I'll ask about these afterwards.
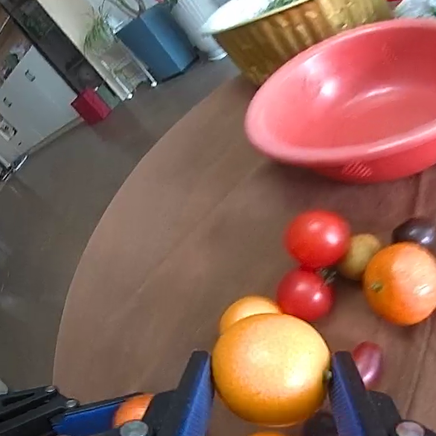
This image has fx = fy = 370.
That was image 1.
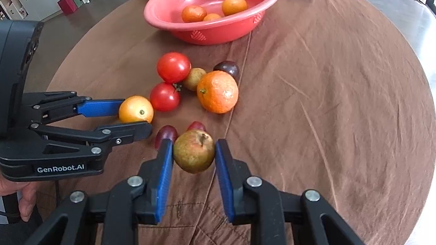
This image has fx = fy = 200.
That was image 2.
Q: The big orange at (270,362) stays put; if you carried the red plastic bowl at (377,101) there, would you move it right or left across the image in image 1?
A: Left
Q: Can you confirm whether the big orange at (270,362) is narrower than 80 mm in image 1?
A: Yes
